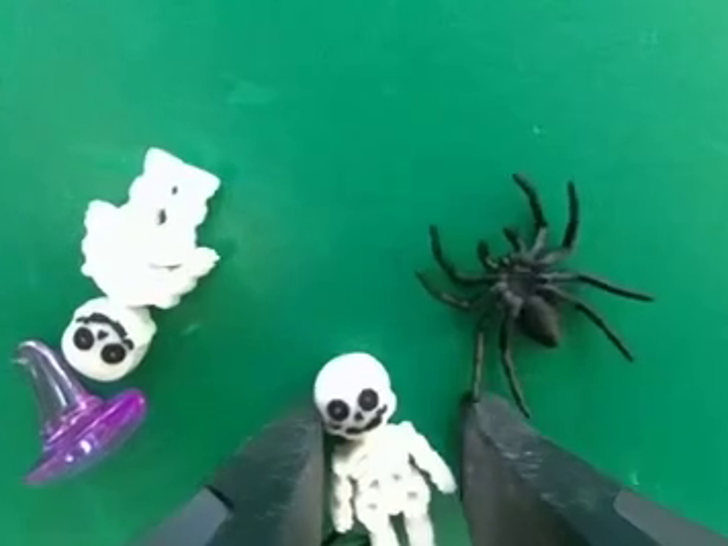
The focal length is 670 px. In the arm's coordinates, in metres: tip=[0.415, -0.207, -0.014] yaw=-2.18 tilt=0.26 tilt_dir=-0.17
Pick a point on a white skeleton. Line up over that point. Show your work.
White skeleton: at (383, 455)
Spot straight below the gripper: (403, 438)
Gap right in the picture ≈ -0.003 m
Gap up in the picture ≈ 0.002 m
Picture right, in the arm's axes = (cos(yaw), sin(yaw)) = (cos(-2.18), sin(-2.18)) = (-0.572, -0.820)
Picture up, in the arm's axes = (-sin(yaw), cos(yaw)) = (0.820, -0.572)
Move = gap right × picture right + gap up × picture up = -0.003 × (-0.572, -0.820) + 0.002 × (0.820, -0.572) = (0.003, 0.001) m
Target = tip + move = (0.415, -0.207) + (0.003, 0.001) = (0.418, -0.206) m
Distance to move = √(0.003² + 0.001²) = 0.003 m
Lined up to begin with (within 0.02 m)? 0.003 < 0.02, so yes
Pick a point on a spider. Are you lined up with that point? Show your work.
Spider: at (524, 285)
Spot straight below the gripper: (403, 438)
Gap right in the picture ≈ 0.016 m
Gap up in the picture ≈ 0.026 m
Picture right, in the arm's axes = (cos(yaw), sin(yaw)) = (cos(-2.18), sin(-2.18)) = (-0.572, -0.820)
Picture up, in the arm's axes = (-sin(yaw), cos(yaw)) = (0.820, -0.572)
Move = gap right × picture right + gap up × picture up = 0.016 × (-0.572, -0.820) + 0.026 × (0.820, -0.572) = (0.012, -0.028) m
Target = tip + move = (0.415, -0.207) + (0.012, -0.028) = (0.427, -0.235) m
Distance to move = √(0.012² + (-0.028)²) = 0.030 m
Lined up (within 0.02 m)? 0.030 ≥ 0.02, so no
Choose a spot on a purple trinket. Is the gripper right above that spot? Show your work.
Purple trinket: at (88, 424)
Spot straight below the gripper: (403, 438)
Gap right in the picture ≈ -0.046 m
Gap up in the picture ≈ 0.005 m
Picture right, in the arm's axes = (cos(yaw), sin(yaw)) = (cos(-2.18), sin(-2.18)) = (-0.572, -0.820)
Picture up, in the arm's axes = (-sin(yaw), cos(yaw)) = (0.820, -0.572)
Move = gap right × picture right + gap up × picture up = -0.046 × (-0.572, -0.820) + 0.005 × (0.820, -0.572) = (0.030, 0.035) m
Target = tip + move = (0.415, -0.207) + (0.030, 0.035) = (0.445, -0.172) m
Distance to move = √(0.030² + 0.035²) = 0.046 m
Lined up (within 0.02 m)? 0.046 ≥ 0.02, so no
